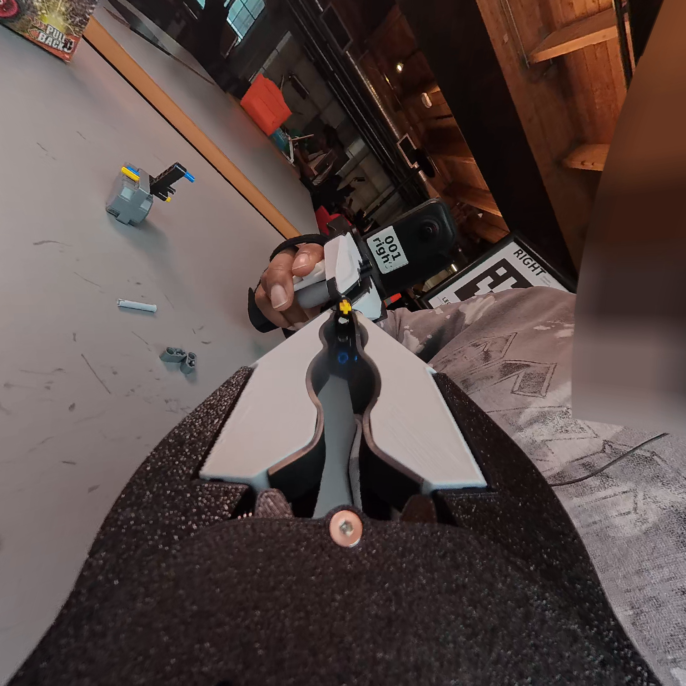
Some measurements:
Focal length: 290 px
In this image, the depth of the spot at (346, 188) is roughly 166.2 inches.
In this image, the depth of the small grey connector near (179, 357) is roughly 8.0 inches.
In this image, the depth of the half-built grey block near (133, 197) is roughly 9.5 inches.
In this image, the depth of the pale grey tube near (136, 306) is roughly 8.1 inches.
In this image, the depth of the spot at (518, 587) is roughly 1.8 inches.
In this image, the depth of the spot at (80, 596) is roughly 1.8 inches.
